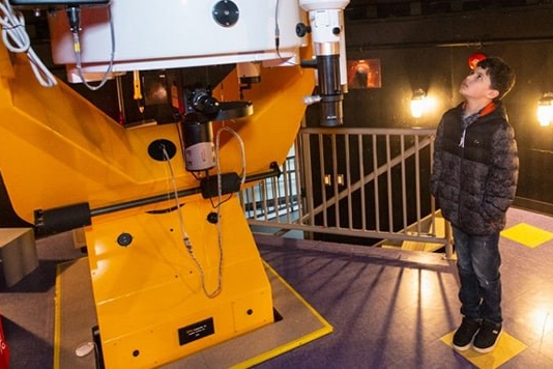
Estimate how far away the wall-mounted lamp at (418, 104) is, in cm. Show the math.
Opposite edges: (420, 88), (417, 118)
Real size ≈ 34.0 cm
Apparent size = sqrt((420 - 417)^2 + (118 - 88)^2) = 30 px
Focal length ≈ 510 px
Depth = focal length * real size / apparent size = 510 * 34.0 / 30 = 578.0 cm
